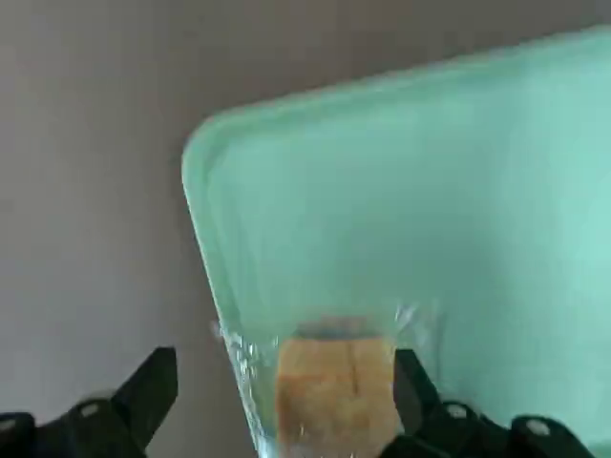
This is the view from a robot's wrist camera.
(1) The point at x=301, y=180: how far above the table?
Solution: 0.0cm
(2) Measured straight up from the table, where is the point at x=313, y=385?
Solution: 3.8cm
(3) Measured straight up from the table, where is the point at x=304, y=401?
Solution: 3.9cm
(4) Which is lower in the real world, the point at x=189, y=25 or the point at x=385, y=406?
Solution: The point at x=189, y=25
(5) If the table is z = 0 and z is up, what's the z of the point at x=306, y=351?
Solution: 2.1cm
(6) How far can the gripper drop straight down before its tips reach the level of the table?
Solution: 7.8cm
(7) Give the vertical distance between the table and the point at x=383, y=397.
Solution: 4.0cm
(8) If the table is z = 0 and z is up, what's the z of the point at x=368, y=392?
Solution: 3.9cm
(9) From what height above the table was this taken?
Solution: 22.3cm
